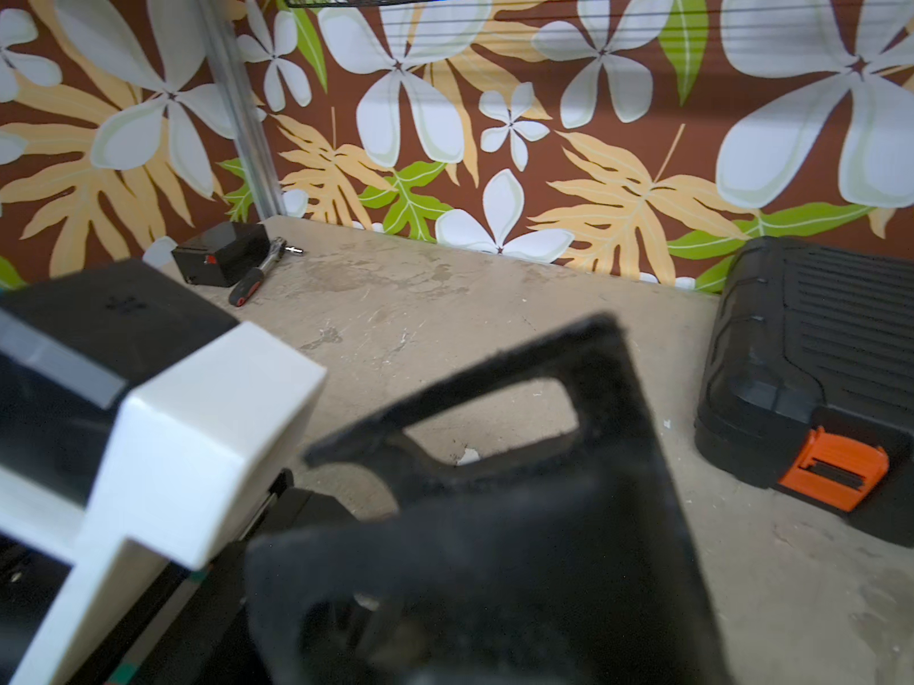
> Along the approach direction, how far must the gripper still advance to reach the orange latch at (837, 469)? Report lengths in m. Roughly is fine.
It's 0.11 m.
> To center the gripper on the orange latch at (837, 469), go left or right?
I'd say right.
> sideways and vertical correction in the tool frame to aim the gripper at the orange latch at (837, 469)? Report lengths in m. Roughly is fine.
Move 0.22 m to the right and 0.08 m down.
